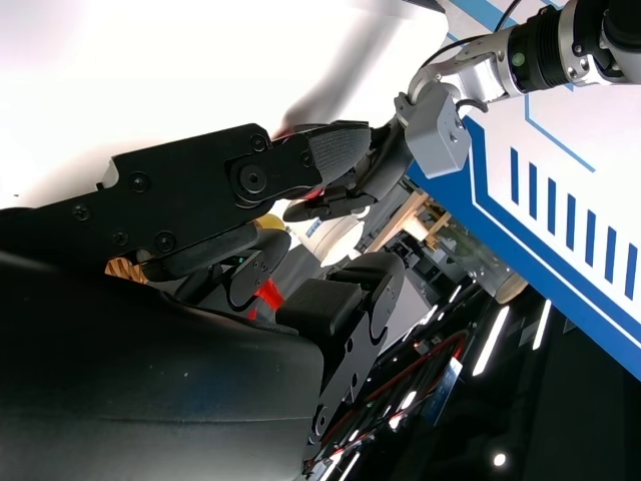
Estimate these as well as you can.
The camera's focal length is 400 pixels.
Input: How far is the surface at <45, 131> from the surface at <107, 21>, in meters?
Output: 0.068 meters.
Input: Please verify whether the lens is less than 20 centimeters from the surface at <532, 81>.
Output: No.
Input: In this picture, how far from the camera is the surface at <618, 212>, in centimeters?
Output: 96.8 centimeters.
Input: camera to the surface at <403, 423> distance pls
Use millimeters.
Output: 4005 millimeters.
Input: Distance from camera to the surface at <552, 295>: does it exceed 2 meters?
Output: No.
